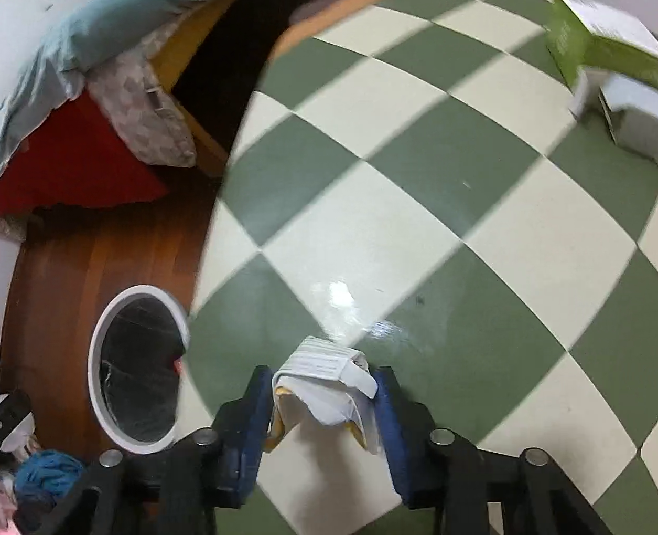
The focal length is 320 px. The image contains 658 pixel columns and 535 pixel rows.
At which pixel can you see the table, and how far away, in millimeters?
(430, 172), 162 millimeters

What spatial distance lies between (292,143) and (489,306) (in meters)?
0.149

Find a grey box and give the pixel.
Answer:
(656, 130)

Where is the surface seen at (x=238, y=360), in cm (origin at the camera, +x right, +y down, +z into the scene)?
(-4.7, 4.7, 15.8)

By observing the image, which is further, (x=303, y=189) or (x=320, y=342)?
(x=303, y=189)

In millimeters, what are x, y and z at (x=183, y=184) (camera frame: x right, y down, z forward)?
(-412, -243, 843)

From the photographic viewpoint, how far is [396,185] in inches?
6.49

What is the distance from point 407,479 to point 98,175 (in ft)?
3.044

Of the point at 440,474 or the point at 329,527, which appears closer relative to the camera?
the point at 440,474

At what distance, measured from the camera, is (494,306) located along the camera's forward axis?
131 mm

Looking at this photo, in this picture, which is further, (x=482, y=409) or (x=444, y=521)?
(x=482, y=409)

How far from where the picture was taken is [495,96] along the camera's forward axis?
6.57 inches

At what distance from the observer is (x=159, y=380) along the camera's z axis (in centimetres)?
51.6

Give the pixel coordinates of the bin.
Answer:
[137, 293]

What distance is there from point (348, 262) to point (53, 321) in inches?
53.38

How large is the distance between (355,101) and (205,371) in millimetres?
190

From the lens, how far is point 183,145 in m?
0.588

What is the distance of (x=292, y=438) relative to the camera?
137mm

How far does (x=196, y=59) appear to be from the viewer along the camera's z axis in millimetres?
1086

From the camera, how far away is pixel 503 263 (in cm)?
13.6

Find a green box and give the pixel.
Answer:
(598, 46)
